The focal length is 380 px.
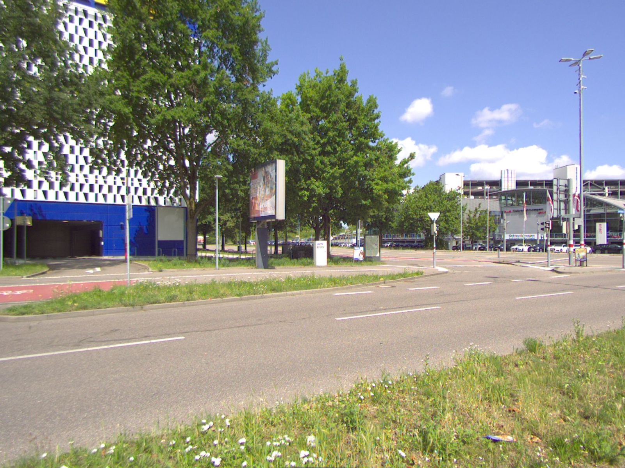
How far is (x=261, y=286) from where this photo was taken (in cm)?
1142

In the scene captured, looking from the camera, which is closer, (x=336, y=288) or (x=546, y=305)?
(x=546, y=305)

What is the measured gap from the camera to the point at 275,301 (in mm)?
9914

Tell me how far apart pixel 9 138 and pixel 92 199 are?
579 inches

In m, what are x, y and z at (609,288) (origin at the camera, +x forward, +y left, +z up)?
(12.29, -9.54, -1.67)

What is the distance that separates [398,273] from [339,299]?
7.64 meters

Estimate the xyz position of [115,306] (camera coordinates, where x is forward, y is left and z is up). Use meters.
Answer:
(8.91, 4.57, -1.61)

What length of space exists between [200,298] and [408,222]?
68.1 metres

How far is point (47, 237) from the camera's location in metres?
38.7

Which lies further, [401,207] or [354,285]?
[401,207]

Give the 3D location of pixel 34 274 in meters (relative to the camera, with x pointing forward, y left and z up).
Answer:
(15.85, 11.41, -1.59)

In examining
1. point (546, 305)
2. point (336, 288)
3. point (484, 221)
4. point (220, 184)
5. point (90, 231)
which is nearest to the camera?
point (546, 305)

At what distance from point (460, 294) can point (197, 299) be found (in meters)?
7.23

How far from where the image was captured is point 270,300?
998 centimetres

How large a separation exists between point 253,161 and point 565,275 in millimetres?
17620

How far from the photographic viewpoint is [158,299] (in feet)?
31.5

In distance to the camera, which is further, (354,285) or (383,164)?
(383,164)

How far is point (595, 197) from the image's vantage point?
65.7 metres

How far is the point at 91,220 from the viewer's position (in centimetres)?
3674

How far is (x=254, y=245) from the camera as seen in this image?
20.8 meters

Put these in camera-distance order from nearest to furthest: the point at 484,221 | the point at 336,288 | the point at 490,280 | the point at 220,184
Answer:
the point at 336,288
the point at 490,280
the point at 220,184
the point at 484,221

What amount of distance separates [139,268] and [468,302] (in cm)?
1520

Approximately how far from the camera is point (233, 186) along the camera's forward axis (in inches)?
920
